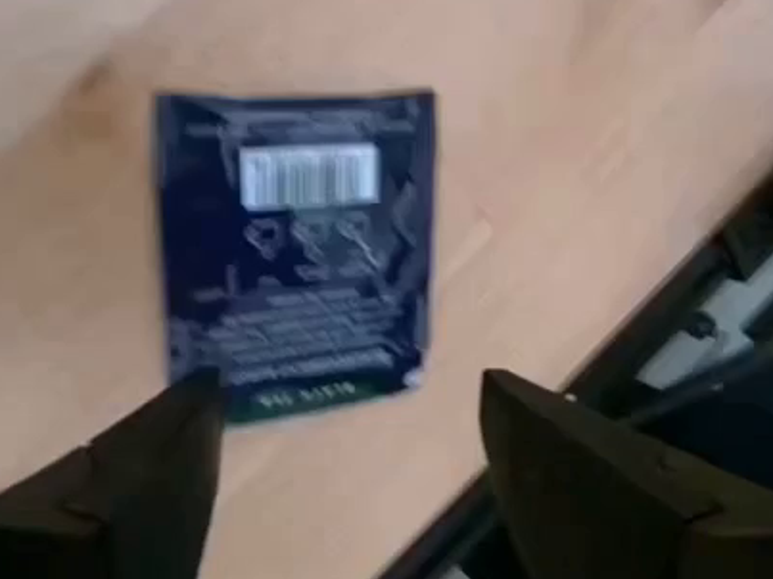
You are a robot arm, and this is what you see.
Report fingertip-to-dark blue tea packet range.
4.3 centimetres
